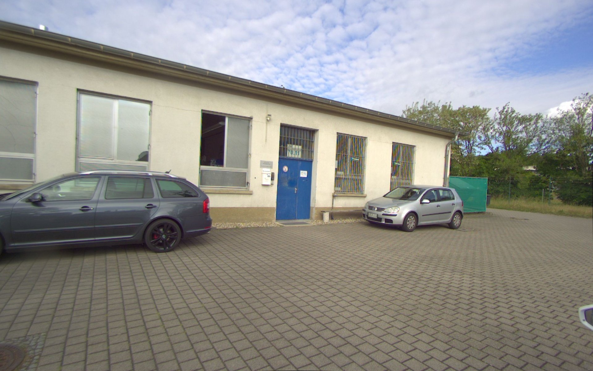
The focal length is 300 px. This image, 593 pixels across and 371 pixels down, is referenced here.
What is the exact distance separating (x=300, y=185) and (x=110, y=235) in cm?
681

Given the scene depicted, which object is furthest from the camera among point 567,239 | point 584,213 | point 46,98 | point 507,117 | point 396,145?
point 507,117

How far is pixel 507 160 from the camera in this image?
35.0 metres

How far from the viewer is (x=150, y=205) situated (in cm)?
570

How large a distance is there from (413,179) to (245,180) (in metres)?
8.46

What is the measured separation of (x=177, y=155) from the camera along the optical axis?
849 cm

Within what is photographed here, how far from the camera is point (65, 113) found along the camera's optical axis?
713 centimetres

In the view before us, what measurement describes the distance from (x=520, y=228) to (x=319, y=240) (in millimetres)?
9087

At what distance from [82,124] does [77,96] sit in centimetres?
63

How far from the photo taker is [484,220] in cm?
1321

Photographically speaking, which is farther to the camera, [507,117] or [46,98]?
[507,117]

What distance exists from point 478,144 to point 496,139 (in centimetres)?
448

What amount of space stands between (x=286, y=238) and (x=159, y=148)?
13.8 ft

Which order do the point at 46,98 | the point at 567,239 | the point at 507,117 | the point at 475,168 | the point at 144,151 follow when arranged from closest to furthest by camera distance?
the point at 46,98 → the point at 144,151 → the point at 567,239 → the point at 507,117 → the point at 475,168

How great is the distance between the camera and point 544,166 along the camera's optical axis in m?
36.4

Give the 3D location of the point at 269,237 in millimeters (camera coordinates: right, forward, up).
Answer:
(-710, 7412, -1170)

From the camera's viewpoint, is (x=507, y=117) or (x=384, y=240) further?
(x=507, y=117)

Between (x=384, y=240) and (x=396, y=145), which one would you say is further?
(x=396, y=145)

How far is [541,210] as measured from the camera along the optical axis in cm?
1967

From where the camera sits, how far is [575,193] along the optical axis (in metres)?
32.0

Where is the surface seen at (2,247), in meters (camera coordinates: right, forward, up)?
(-4.44, 4.57, -0.86)

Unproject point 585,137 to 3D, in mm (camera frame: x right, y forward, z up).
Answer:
(30374, 32214, 5148)

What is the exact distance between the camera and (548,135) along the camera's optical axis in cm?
3315
